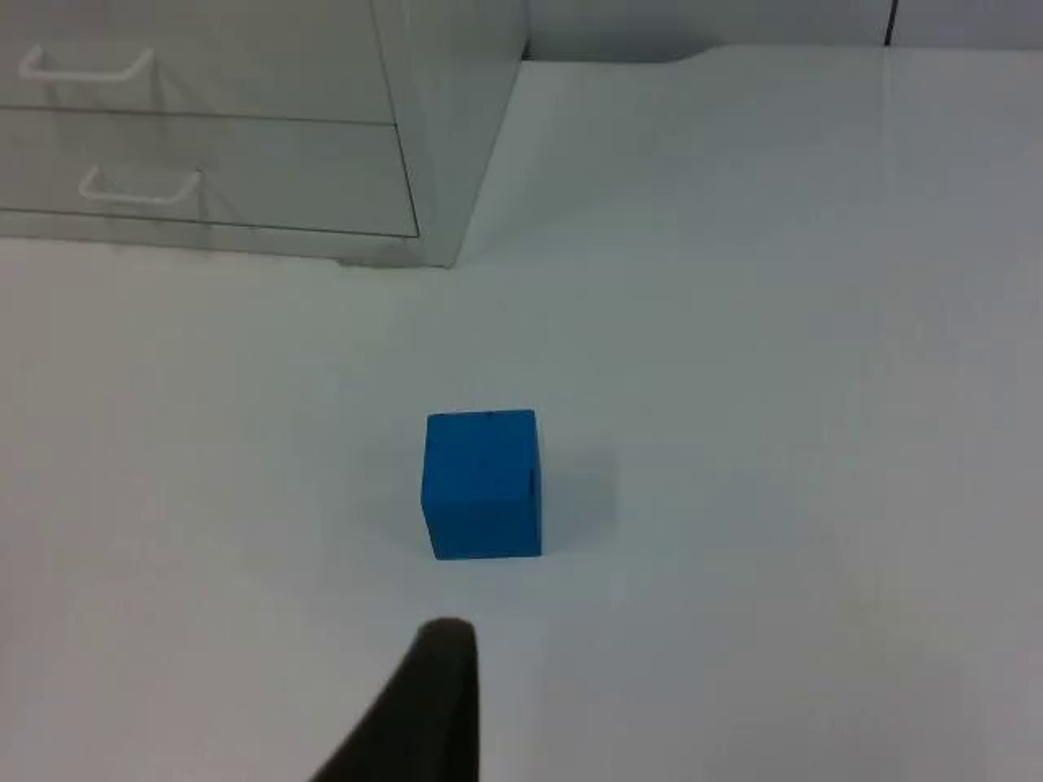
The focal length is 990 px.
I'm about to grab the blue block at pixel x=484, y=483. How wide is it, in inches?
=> My estimate is 2.0 inches.
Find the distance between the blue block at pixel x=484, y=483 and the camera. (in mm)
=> Maybe 418 millimetres.
